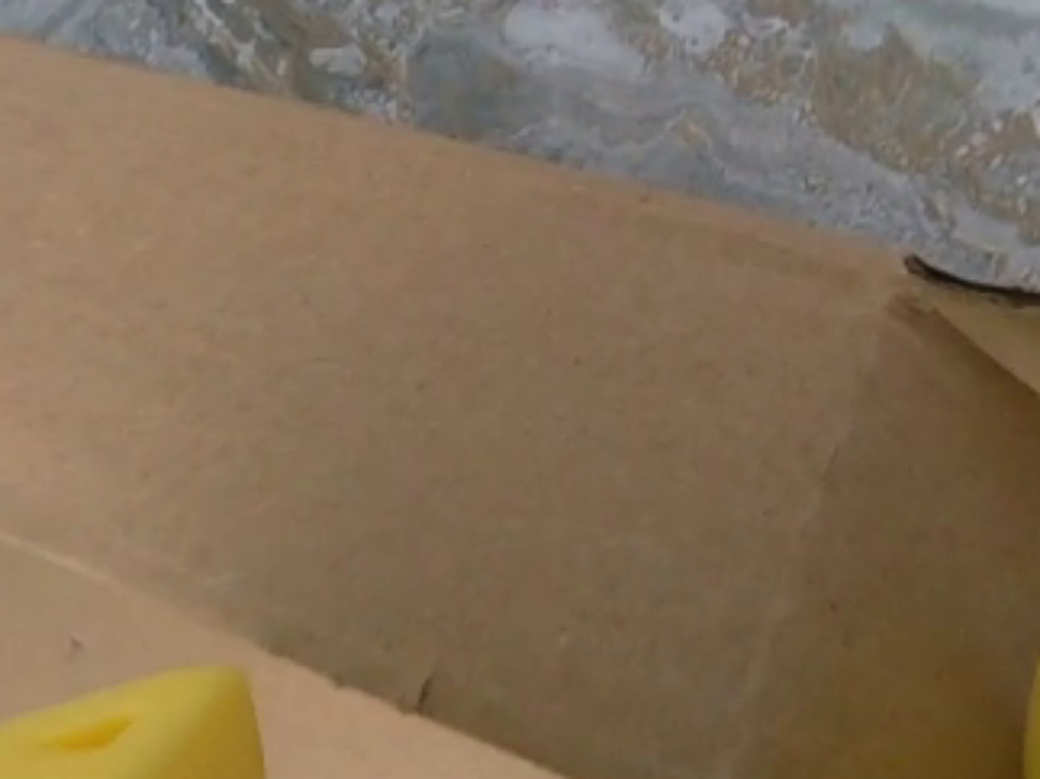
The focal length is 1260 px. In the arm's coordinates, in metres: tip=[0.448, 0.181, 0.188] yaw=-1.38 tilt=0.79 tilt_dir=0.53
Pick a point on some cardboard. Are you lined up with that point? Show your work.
Cardboard: pixel (713, 513)
Going straight down, the gripper lands at: (643, 718)
Offset right in the picture ≈ 0.008 m
Offset up in the picture ≈ 0.014 m
Picture right, in the arm's axes = (cos(yaw), sin(yaw)) = (cos(-1.38), sin(-1.38)) = (0.190, -0.982)
Picture up, in the arm's axes = (-sin(yaw), cos(yaw)) = (0.982, 0.190)
Move = offset right × picture right + offset up × picture up = 0.008 × (0.190, -0.982) + 0.014 × (0.982, 0.190) = (0.015, -0.005) m
Goal = tip + move = (0.448, 0.181) + (0.015, -0.005) = (0.463, 0.176) m
Length of the move = √(0.015² + (-0.005)²) = 0.016 m
Lined up (within 0.02 m)? 0.016 < 0.02, so yes
